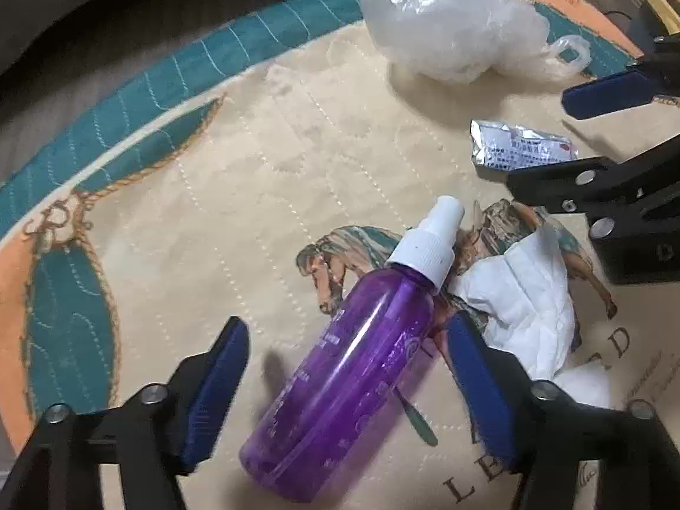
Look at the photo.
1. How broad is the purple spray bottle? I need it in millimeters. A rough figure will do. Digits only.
29
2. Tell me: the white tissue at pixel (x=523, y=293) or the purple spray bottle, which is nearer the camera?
purple spray bottle
